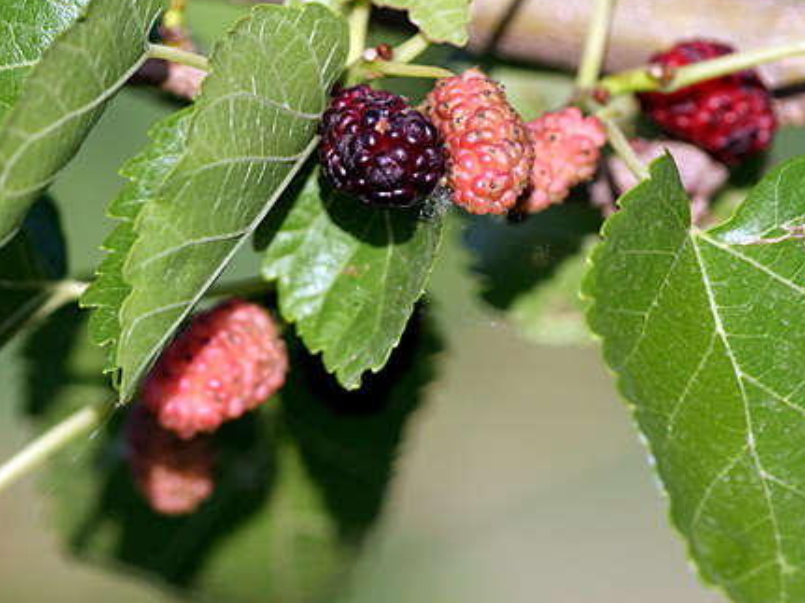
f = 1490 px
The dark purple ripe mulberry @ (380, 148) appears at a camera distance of 142 mm.
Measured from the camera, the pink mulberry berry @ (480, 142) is 151 mm away.
